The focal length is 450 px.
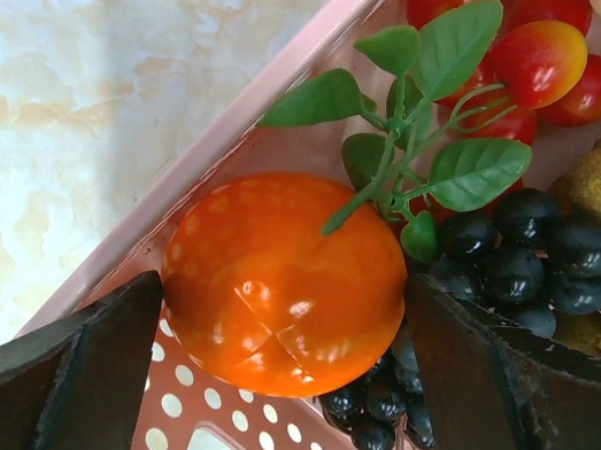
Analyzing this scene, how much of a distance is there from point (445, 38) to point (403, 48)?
1.1 cm

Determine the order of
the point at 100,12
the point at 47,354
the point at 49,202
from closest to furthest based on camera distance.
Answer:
1. the point at 47,354
2. the point at 100,12
3. the point at 49,202

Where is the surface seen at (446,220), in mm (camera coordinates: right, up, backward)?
(48, 1, -151)

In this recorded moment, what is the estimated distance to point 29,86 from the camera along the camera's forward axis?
0.559 feet

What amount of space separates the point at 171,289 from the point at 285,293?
37mm

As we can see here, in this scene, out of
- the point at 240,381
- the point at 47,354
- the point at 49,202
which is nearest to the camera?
the point at 47,354

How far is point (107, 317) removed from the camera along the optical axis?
0.342 ft

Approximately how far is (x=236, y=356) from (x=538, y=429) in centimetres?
7.6

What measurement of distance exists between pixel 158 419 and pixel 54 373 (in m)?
0.069

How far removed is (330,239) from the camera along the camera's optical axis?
12.6cm

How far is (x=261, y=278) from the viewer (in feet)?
0.396

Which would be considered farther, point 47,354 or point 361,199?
point 361,199

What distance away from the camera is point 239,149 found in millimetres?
175

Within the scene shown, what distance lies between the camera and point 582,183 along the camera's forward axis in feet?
0.432

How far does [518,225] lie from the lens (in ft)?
0.456

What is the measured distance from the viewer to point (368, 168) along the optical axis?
0.490 feet

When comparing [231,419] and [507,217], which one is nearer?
[507,217]

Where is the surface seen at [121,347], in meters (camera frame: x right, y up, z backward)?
(-0.046, -0.031, -0.111)

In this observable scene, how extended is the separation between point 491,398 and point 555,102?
0.101 m

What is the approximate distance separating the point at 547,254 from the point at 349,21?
9.6cm

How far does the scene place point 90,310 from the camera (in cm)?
10.7

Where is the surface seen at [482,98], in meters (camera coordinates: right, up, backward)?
(0.057, 0.040, -0.142)

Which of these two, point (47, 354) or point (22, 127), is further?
point (22, 127)
